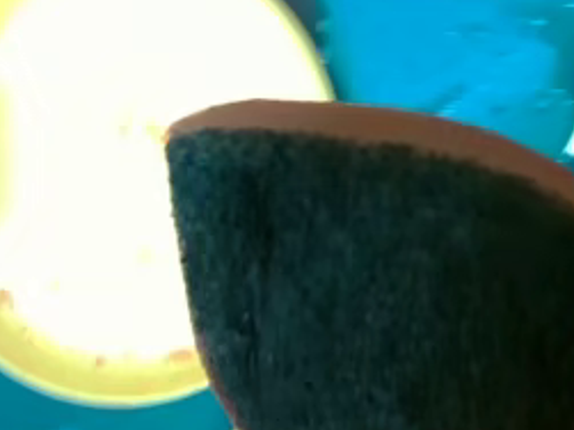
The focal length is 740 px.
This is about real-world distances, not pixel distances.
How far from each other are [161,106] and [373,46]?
0.093 meters

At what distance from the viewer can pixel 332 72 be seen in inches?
11.81

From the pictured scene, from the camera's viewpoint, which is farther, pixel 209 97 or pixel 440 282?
pixel 209 97

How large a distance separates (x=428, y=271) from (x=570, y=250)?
0.014m

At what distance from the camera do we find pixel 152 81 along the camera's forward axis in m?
0.320

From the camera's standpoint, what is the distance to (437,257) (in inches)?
2.77

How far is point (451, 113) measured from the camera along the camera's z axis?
0.286 metres

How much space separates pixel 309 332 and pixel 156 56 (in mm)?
263

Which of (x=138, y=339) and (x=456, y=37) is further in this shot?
(x=138, y=339)

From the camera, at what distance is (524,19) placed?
27.5 centimetres

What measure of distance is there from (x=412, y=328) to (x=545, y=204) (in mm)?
18

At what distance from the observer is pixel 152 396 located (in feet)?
1.022

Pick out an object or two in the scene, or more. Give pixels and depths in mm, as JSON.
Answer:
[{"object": "dark sponge", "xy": [421, 323], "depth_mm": 71}, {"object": "teal tray", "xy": [513, 42], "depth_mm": 277}]

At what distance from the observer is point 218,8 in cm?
30.6

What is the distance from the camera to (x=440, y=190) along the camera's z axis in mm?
70

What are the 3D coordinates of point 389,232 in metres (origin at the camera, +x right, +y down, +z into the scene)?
(0.010, 0.002, 0.071)

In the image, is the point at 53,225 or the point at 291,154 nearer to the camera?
the point at 291,154

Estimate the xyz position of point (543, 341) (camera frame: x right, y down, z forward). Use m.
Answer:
(0.025, 0.012, 0.071)
